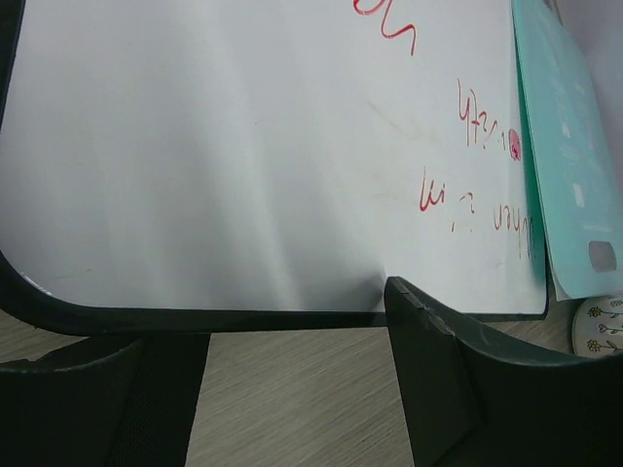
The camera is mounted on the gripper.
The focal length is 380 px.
- Which is positioned farther from the gripper's fingertips, the teal board located at (569, 146) or the whiteboard located at (264, 157)?
= teal board
- In comparison to the whiteboard located at (264, 157), how is the mug located at (603, 326) placed relative to the camera: closer or farther?
= farther
- I need the mug located at (603, 326) at the whiteboard located at (264, 157). Do I move it left or right in the picture?
= left
- Image-space vertical direction of the teal board located at (569, 146) relative to the mug located at (603, 326): up or down?
= up
